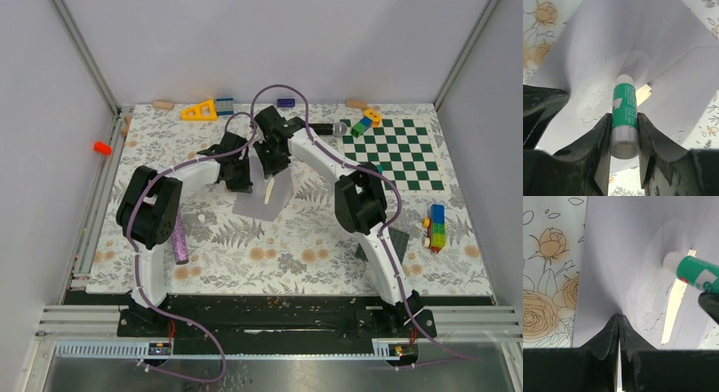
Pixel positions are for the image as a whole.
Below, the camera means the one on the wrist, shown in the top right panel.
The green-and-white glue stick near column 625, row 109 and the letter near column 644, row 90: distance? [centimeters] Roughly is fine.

5 centimeters.

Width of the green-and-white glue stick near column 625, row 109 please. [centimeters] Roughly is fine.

2 centimeters.

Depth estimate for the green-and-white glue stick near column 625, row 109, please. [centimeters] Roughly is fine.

13 centimeters.

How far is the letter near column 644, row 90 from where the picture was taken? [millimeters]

182 millimeters.

